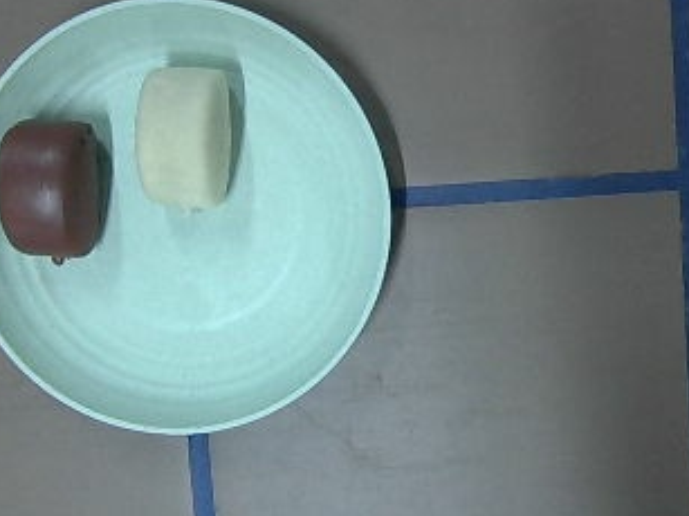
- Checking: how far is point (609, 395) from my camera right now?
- Maybe 49.1 cm.
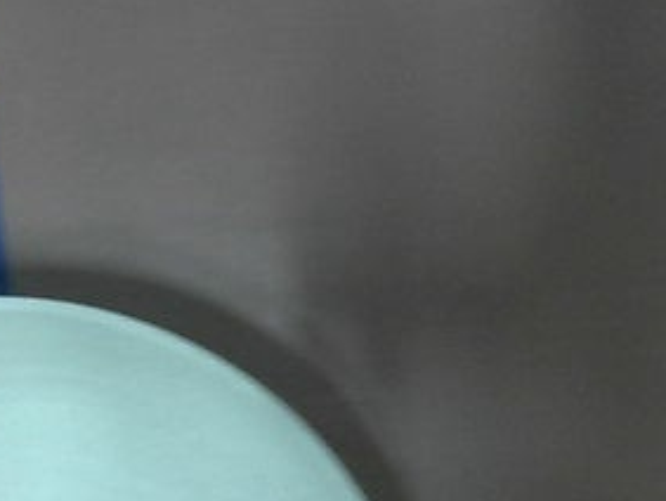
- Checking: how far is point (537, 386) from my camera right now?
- Maybe 29.1 cm.
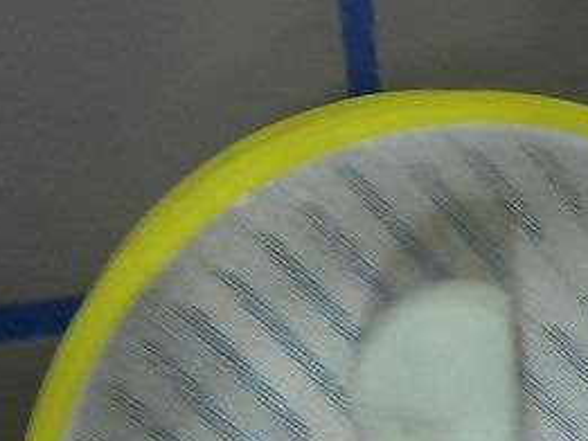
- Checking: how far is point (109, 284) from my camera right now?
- Maybe 25.7 cm.
